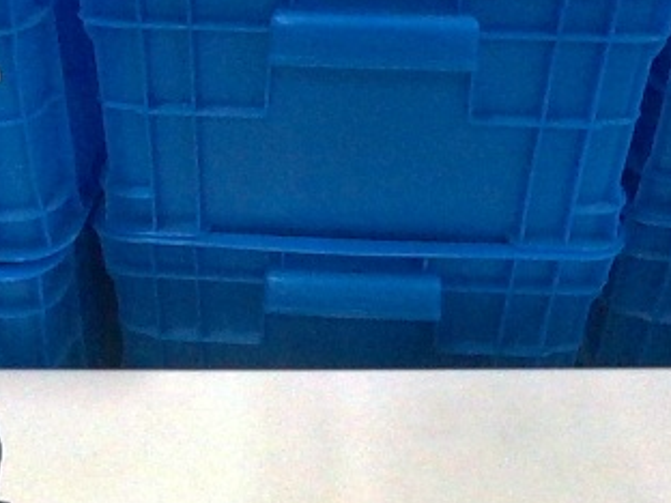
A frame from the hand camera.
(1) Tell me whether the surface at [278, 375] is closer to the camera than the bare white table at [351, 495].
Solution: No.
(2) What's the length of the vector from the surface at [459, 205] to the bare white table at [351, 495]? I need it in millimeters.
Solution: 174mm.
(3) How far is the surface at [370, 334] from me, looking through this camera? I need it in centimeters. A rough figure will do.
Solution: 54cm.
